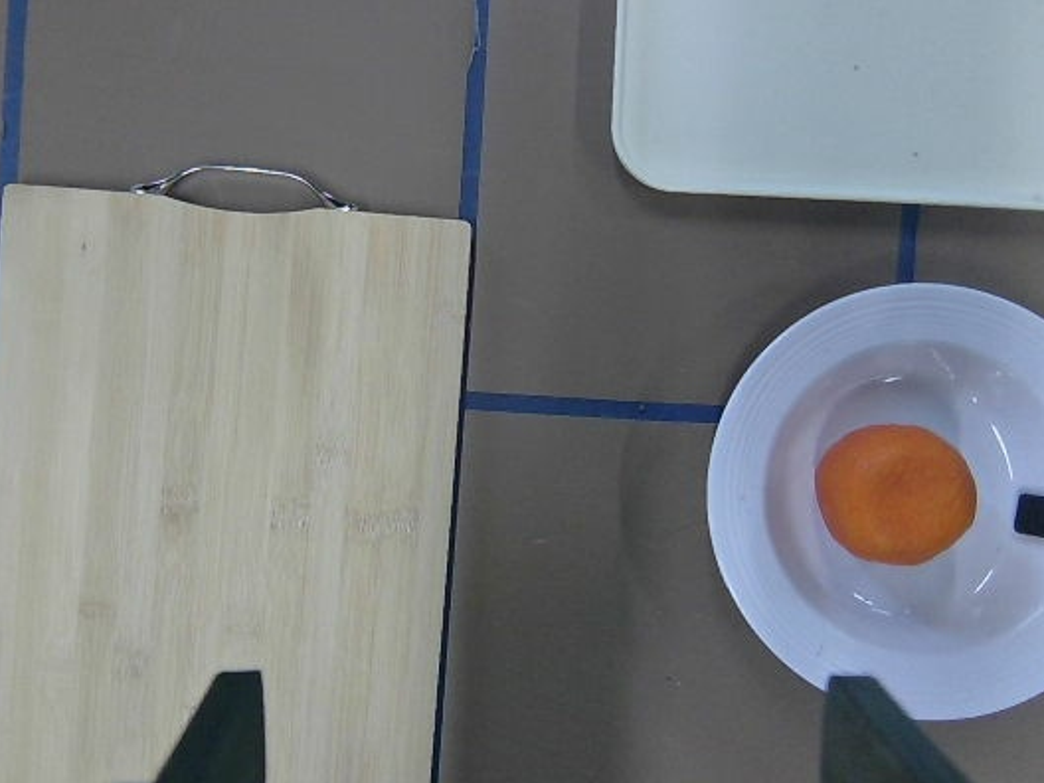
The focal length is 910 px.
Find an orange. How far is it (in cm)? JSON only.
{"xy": [896, 491], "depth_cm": 45.7}
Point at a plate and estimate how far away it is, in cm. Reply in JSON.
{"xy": [969, 631], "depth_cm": 50.5}
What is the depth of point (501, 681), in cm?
50.4
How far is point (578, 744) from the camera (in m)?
0.507
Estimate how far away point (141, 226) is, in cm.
48.2
